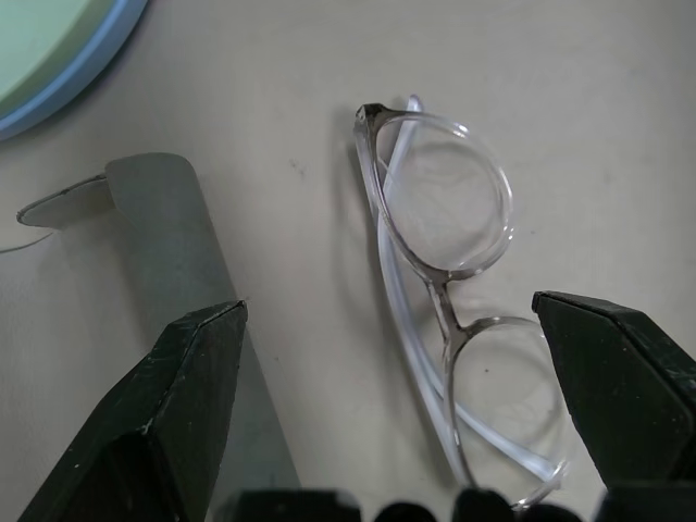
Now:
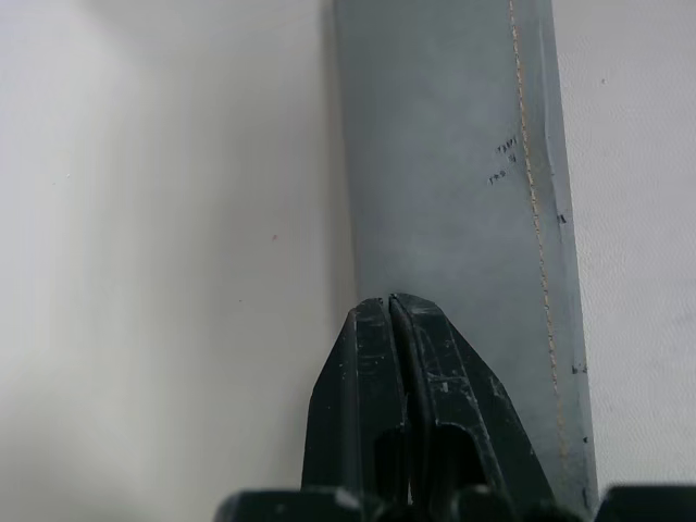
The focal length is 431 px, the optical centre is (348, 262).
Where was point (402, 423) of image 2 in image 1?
on the gripper
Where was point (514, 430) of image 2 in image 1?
on the gripper
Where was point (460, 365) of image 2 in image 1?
on the gripper
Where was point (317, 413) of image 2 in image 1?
on the gripper
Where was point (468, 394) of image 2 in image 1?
on the gripper
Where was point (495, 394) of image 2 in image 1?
on the gripper
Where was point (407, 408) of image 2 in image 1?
on the gripper
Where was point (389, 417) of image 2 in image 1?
on the gripper
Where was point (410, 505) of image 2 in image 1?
on the gripper
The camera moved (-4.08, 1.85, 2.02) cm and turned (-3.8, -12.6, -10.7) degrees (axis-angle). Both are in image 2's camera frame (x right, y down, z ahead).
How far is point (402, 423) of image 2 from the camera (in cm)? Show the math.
Same point in image 1: it moves with the camera, so can't triangulate
Depth by eye ≈ 6.0 cm
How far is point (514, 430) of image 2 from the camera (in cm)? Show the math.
Same point in image 1: it moves with the camera, so can't triangulate
Depth by eye ≈ 6.0 cm
